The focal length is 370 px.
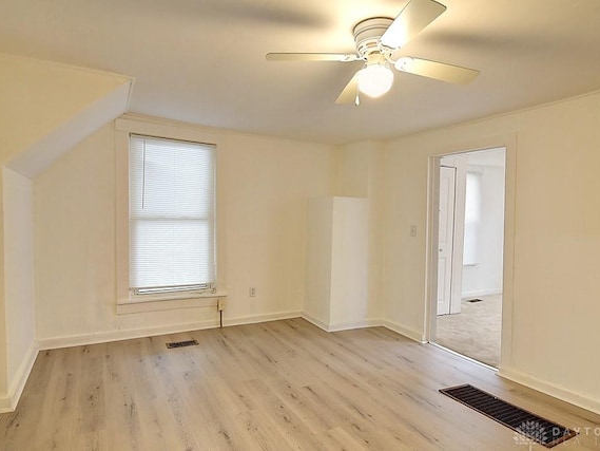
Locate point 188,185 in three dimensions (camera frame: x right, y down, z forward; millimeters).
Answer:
(-1226, -440, 4096)

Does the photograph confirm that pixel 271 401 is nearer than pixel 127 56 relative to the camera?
No

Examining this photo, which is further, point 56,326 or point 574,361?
point 56,326

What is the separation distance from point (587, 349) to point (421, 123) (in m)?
2.26

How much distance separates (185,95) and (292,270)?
2.53 m

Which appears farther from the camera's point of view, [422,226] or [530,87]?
[422,226]

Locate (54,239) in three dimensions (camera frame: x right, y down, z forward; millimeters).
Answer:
(-2297, 128, 3492)

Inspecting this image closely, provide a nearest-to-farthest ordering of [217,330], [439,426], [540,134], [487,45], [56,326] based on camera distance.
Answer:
[487,45] < [439,426] < [540,134] < [56,326] < [217,330]

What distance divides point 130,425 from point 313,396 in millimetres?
1230

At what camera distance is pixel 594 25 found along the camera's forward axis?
171 centimetres

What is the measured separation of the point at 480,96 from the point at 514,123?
0.59 metres

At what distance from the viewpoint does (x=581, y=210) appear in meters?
2.70

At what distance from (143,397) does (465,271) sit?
5.31 meters

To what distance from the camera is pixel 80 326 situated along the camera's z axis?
3624 mm

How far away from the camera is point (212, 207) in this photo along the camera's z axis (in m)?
4.22

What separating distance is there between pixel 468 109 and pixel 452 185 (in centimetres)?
240

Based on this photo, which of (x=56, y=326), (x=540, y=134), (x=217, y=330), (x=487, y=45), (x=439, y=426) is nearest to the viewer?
(x=487, y=45)

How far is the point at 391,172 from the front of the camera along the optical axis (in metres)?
4.42

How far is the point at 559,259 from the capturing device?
2.83 m

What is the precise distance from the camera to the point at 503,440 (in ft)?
7.34

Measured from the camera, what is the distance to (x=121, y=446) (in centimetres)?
211

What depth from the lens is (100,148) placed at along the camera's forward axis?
3648 mm

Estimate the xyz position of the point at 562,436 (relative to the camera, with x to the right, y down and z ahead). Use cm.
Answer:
(162, 130, 230)
